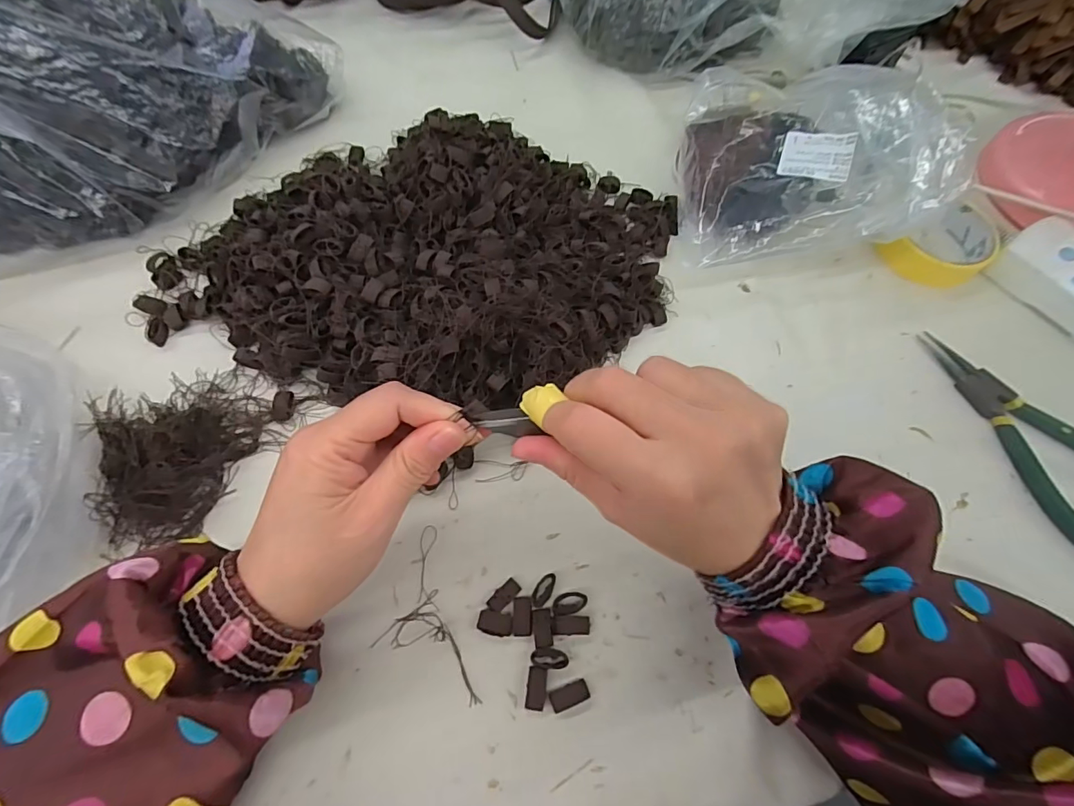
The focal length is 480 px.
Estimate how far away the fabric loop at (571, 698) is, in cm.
25.8
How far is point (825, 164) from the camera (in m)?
0.336
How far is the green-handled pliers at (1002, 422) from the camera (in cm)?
33.4
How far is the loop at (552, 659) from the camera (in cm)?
26.3
